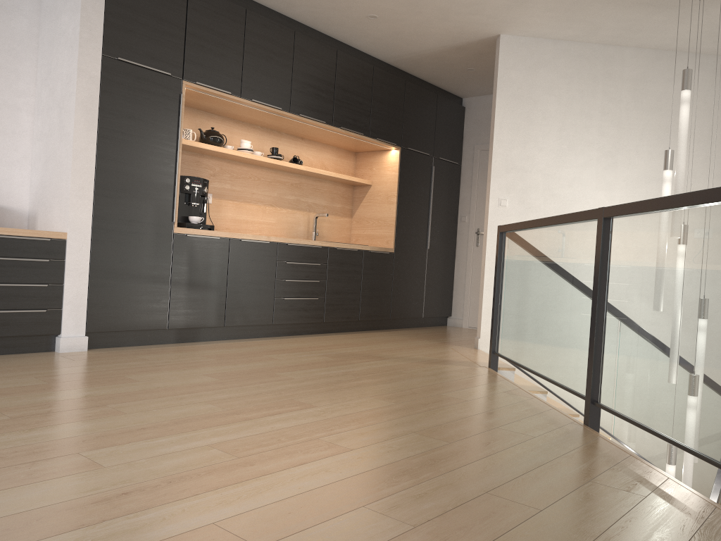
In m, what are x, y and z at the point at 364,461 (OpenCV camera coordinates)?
(0.01, 0.65, 2.14)

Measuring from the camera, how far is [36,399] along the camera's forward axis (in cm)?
270

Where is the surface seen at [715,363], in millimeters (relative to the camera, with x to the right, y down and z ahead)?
(1156, 302, 2036)

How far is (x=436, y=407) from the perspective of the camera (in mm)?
3037

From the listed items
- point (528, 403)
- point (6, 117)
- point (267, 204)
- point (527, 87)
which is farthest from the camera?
point (267, 204)

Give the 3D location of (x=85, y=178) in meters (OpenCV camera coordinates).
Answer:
(-1.74, -0.58, 3.95)

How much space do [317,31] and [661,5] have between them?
9.03 feet

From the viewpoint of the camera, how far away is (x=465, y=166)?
7.35 meters

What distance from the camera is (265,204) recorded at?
5878 millimetres

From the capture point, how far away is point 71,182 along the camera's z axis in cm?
389

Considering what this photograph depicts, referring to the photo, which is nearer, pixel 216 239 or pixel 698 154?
pixel 216 239

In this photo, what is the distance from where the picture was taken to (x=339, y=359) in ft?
14.2

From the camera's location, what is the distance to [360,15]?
16.8 ft

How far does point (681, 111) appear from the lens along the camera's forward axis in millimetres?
4112

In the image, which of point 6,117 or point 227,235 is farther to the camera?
point 227,235

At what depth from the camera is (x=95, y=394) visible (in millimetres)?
2848

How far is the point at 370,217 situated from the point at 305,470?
4816mm

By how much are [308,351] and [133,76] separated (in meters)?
2.25

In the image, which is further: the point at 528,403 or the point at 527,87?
the point at 527,87

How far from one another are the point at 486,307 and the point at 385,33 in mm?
2550

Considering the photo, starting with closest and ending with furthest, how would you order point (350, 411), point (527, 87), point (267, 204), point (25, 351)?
1. point (350, 411)
2. point (25, 351)
3. point (527, 87)
4. point (267, 204)

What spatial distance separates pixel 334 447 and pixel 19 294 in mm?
2446

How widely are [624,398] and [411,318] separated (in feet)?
14.1
